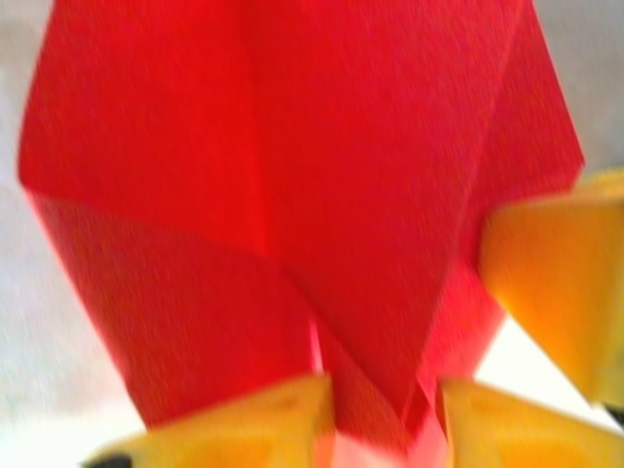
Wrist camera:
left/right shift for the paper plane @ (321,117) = left: 1.1 cm
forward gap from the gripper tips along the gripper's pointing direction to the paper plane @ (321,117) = 2.1 cm
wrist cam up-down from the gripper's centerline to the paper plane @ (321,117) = up: 4.4 cm
